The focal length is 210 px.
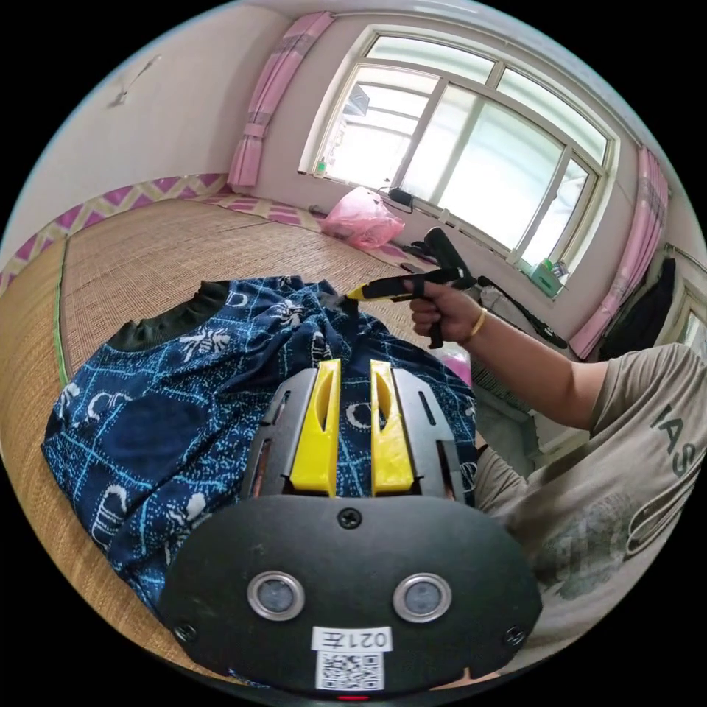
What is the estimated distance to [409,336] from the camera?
573 millimetres
